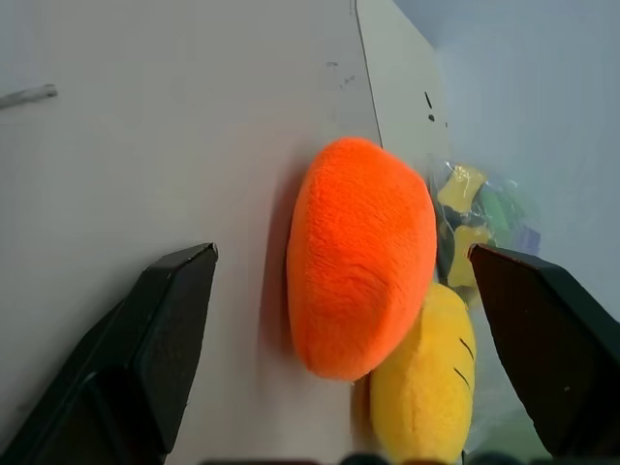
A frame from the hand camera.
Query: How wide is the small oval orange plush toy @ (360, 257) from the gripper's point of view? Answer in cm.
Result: ~5.3 cm
